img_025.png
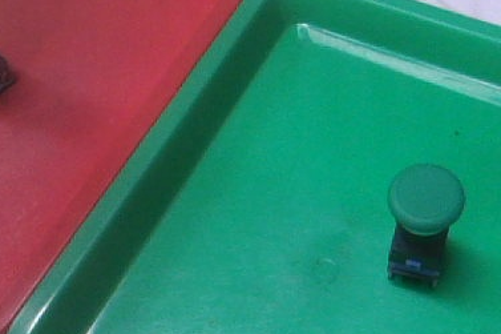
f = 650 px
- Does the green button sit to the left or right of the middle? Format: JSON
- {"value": "right"}
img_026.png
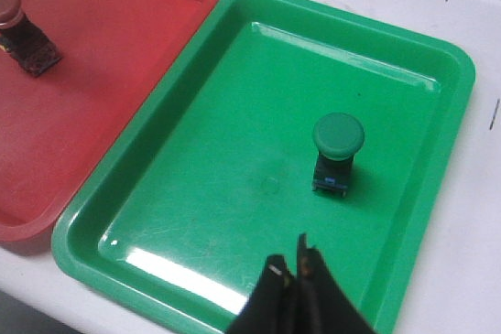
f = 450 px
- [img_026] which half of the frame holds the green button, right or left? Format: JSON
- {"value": "right"}
